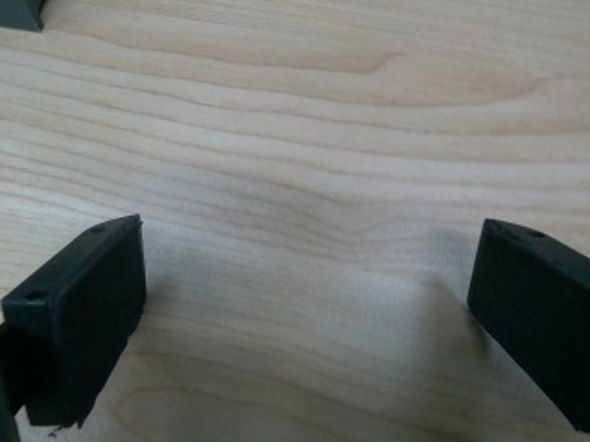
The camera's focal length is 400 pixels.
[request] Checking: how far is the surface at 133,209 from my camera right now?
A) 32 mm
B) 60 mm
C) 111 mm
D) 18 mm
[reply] C
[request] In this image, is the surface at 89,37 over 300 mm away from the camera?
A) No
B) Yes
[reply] A
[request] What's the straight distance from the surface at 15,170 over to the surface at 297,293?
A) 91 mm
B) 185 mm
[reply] A
